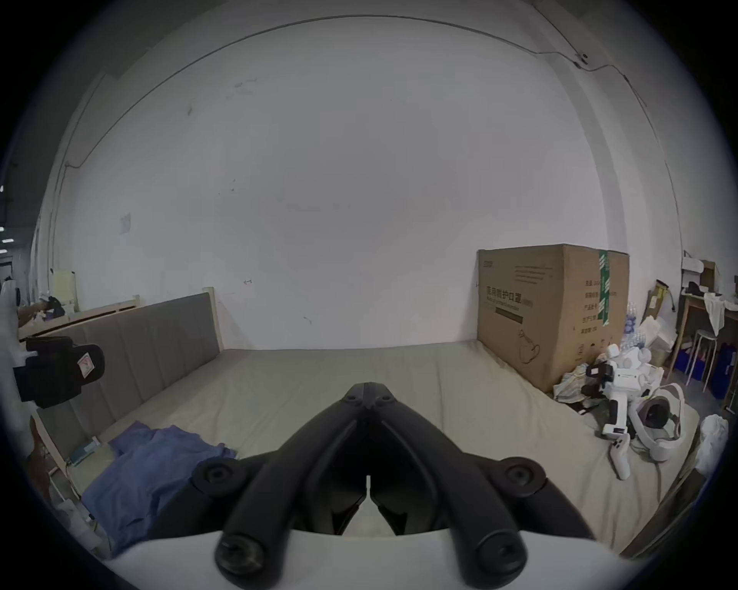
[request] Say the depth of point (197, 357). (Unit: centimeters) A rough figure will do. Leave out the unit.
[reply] 86
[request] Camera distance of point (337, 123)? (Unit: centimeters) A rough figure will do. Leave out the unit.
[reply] 95
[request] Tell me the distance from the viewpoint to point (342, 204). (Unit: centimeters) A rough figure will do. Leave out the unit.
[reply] 102
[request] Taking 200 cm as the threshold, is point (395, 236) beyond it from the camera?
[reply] No
